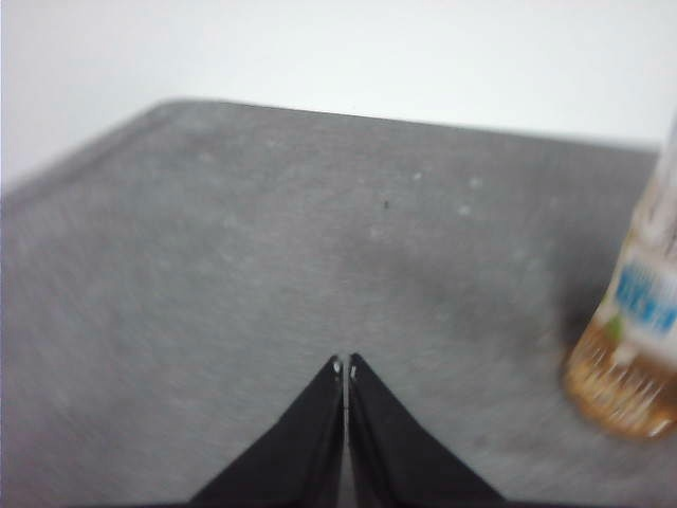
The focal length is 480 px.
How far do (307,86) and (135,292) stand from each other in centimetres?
42.8

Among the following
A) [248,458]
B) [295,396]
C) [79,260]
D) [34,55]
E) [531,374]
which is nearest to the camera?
[248,458]

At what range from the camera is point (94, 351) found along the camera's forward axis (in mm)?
282

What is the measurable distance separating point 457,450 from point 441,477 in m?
0.189

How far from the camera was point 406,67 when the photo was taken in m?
0.630

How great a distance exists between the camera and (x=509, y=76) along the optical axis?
61.8 cm

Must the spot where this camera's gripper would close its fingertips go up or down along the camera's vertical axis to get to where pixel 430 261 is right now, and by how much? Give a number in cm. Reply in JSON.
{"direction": "up", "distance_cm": 2.4}

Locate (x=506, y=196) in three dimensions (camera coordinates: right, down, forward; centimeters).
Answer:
(16.5, -6.1, 49.8)

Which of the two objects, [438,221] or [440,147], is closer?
[438,221]

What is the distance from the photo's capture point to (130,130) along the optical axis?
1.934 feet

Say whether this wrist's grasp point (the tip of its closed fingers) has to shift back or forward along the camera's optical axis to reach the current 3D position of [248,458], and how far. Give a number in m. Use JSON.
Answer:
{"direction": "back", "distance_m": 0.046}

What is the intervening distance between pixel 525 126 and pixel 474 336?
0.433 meters

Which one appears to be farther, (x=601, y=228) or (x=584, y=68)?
(x=584, y=68)

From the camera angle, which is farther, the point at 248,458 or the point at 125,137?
the point at 125,137

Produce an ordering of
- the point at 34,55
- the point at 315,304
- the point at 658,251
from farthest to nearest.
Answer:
1. the point at 34,55
2. the point at 315,304
3. the point at 658,251

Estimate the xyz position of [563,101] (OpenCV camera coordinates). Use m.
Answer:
(0.280, -0.199, 0.625)

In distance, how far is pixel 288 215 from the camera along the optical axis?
43.4cm

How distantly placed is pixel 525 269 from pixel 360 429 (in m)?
0.323

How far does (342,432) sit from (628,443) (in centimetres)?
21.7

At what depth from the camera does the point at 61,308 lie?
1.018 ft

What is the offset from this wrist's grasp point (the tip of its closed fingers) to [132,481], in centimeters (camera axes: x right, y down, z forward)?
(-9.8, 7.3, 9.5)

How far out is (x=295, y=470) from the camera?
0.074m

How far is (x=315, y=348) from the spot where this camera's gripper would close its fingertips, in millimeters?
177

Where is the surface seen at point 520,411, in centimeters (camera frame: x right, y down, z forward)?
(9.7, 8.7, 26.7)

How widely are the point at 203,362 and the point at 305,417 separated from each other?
20.8cm

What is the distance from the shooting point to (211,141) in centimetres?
57.7

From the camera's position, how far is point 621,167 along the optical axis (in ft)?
1.928
